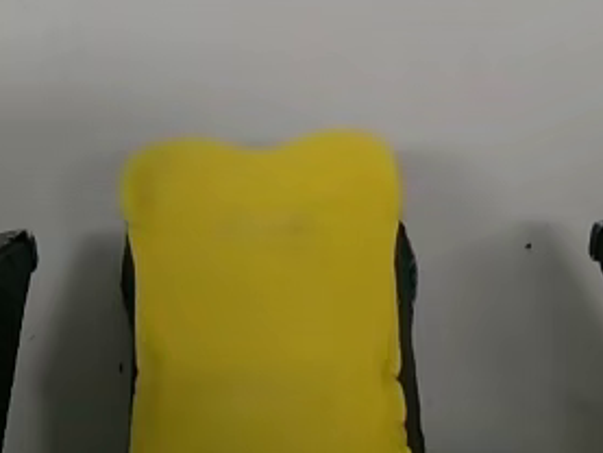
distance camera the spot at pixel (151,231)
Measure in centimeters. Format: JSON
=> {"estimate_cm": 9.7}
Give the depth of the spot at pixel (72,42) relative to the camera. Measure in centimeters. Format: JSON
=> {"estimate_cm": 12.8}
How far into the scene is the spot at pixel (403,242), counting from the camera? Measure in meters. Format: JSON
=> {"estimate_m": 0.105}
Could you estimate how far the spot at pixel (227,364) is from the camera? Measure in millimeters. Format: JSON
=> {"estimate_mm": 90}
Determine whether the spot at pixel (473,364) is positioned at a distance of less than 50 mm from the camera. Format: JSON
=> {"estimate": false}
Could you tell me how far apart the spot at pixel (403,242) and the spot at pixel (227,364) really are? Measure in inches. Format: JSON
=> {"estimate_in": 1.1}
